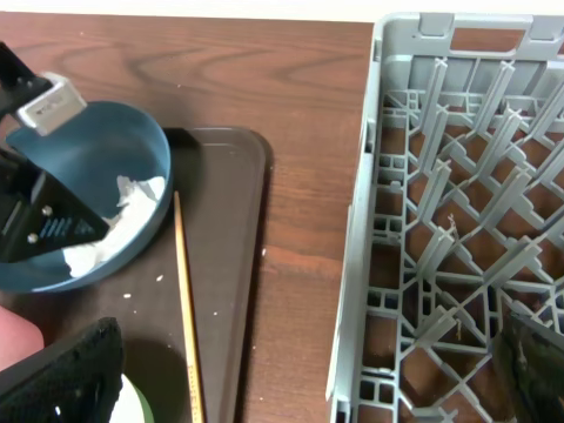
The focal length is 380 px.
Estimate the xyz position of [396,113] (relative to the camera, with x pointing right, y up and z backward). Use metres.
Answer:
(0.120, 0.102, -0.389)

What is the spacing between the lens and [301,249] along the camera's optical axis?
1.142 feet

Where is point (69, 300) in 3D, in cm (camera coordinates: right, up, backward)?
(-19.0, -8.0, -35.2)

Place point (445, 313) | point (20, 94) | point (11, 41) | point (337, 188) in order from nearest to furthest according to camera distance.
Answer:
point (445, 313) → point (20, 94) → point (337, 188) → point (11, 41)

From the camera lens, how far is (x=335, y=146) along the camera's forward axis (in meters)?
0.40

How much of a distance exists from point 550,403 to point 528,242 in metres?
0.19

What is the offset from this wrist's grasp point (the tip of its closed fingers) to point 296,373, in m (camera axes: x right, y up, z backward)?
(0.007, -0.092, -0.204)

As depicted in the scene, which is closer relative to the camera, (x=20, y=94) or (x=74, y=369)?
(x=74, y=369)

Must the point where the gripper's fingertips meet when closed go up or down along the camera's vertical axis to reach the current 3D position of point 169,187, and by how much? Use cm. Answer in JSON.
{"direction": "up", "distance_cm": 5.6}

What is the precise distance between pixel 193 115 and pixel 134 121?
0.239 ft

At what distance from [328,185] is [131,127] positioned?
212mm

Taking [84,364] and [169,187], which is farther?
[169,187]

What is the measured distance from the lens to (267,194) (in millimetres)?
382

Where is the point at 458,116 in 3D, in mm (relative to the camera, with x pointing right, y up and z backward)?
(179, 96, -374)

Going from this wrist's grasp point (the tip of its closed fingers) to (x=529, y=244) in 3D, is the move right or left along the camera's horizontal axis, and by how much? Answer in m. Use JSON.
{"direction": "right", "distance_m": 0.150}

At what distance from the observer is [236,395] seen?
0.29m

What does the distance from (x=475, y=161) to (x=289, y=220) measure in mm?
189

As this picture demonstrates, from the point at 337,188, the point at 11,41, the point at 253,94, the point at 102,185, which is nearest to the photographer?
the point at 337,188

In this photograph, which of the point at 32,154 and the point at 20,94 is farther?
the point at 32,154

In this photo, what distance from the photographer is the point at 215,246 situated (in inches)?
14.12

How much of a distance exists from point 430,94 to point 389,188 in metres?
0.11

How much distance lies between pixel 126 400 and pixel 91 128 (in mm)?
280

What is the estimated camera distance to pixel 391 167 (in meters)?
0.36

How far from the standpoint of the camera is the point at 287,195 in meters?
0.38

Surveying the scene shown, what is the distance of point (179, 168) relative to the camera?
40.8 centimetres

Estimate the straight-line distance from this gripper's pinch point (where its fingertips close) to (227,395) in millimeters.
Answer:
230

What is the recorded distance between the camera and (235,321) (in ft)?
1.06
